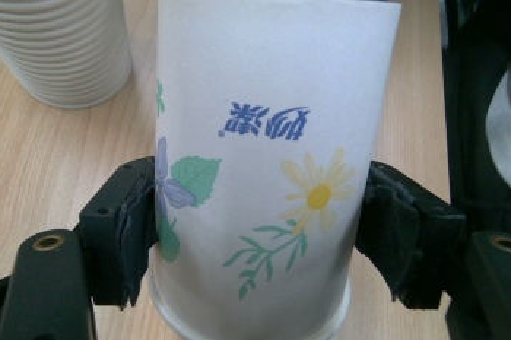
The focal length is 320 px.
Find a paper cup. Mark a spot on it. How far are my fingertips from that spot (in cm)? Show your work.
Where the fingertips would meet: at (248, 180), depth ≈ 11.2 cm
Paper cup: at (273, 66), depth ≈ 6.0 cm
Ahead = object depth - fingertip depth = 6.0 - 11.2 = -5.2 cm
Right of the fingertips ≈ 0.0 cm
Down from the fingertips ≈ -2.3 cm
Total distance = √(ahead² + right² + down²) = √((-5.2)² + 0.0² + (-2.3)²) = 5.7 cm
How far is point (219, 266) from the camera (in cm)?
7.6
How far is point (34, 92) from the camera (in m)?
0.192
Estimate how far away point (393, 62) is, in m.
0.248
